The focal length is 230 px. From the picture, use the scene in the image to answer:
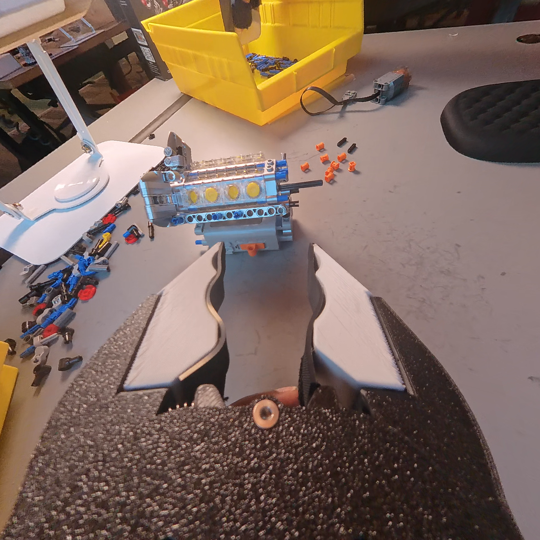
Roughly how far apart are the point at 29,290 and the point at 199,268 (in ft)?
0.834

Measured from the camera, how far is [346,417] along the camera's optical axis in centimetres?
5.2

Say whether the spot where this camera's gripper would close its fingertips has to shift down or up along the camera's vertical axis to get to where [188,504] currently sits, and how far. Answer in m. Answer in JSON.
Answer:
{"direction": "down", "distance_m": 0.055}

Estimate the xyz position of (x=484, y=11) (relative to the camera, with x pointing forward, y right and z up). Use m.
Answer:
(0.427, 0.404, 0.488)

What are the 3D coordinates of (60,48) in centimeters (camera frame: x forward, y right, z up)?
(125.3, -116.0, 122.5)

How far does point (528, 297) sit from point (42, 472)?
9.90 inches

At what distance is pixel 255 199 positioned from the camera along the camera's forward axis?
16.8 cm

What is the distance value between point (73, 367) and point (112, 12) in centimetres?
210.0

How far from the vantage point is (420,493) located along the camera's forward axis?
0.135 feet

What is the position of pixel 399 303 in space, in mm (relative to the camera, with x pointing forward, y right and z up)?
(169, 97, -25)

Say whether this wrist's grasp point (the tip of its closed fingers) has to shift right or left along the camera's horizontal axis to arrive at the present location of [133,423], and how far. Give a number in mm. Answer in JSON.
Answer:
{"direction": "left", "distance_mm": 32}

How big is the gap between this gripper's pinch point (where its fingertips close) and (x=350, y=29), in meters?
0.406

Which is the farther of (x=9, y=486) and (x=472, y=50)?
(x=472, y=50)

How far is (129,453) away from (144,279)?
202mm

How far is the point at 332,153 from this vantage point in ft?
0.909

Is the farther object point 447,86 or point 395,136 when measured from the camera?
point 447,86

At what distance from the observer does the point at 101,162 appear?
34.7 cm

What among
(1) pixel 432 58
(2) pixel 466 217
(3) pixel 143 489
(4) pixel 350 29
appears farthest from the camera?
(1) pixel 432 58

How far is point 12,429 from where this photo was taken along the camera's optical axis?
0.545ft

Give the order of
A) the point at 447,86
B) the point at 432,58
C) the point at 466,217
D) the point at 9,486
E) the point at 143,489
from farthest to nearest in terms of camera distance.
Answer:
1. the point at 432,58
2. the point at 447,86
3. the point at 466,217
4. the point at 9,486
5. the point at 143,489

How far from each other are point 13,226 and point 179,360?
39.4 centimetres

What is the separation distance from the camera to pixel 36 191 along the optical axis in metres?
0.334

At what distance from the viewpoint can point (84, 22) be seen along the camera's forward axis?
1.299 meters

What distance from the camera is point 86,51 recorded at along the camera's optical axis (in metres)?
1.380

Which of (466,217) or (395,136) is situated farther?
(395,136)

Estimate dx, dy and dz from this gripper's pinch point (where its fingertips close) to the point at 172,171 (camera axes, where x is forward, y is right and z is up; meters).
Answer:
(0.014, -0.072, 0.058)

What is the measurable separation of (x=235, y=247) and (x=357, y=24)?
38.5cm
